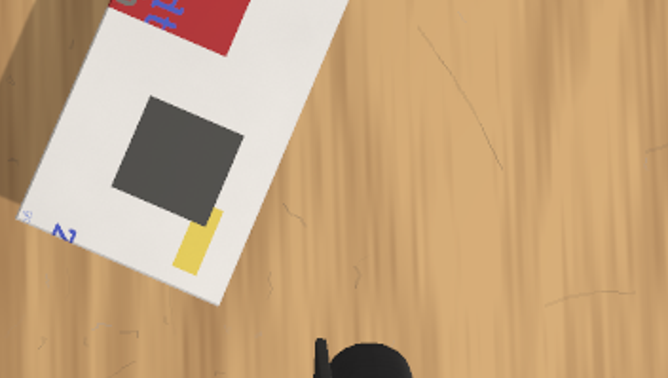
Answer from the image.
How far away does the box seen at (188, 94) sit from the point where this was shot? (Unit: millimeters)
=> 254 mm
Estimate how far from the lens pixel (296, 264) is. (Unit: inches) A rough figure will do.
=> 12 in
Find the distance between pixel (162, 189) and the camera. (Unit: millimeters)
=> 255 mm
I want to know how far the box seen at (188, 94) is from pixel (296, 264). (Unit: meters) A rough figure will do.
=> 0.08 m
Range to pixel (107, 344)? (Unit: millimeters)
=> 295 mm
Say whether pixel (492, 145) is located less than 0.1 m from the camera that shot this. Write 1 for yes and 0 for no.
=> 0
